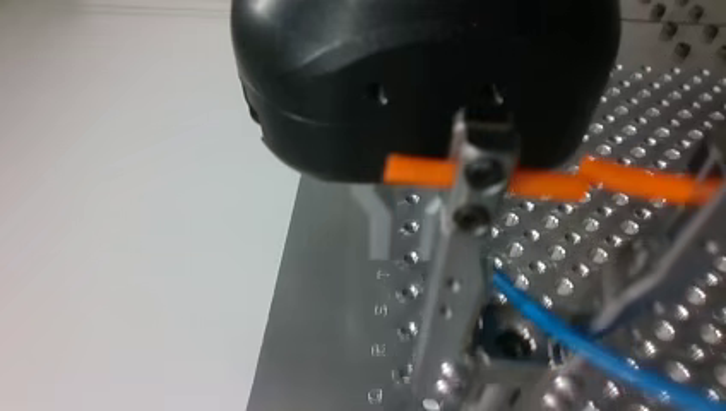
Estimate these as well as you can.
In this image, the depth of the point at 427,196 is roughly 28.0 cm.
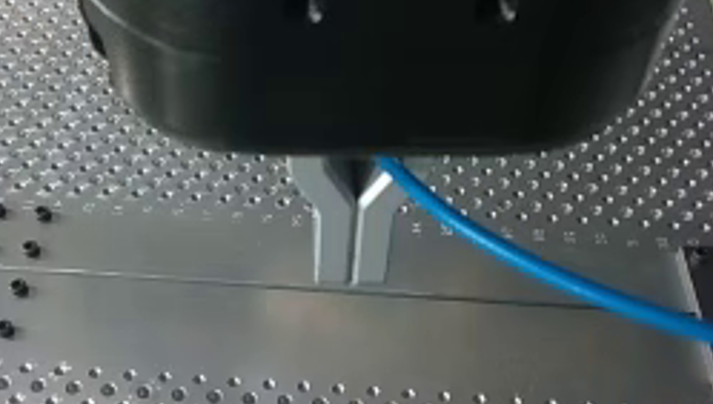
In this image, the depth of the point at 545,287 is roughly 55.6 cm.
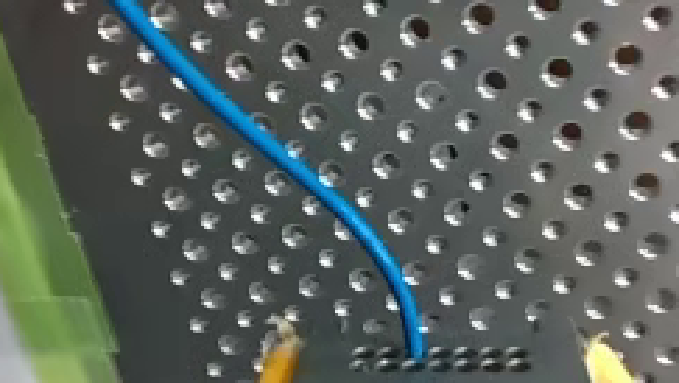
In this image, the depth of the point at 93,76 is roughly 29.9 cm.
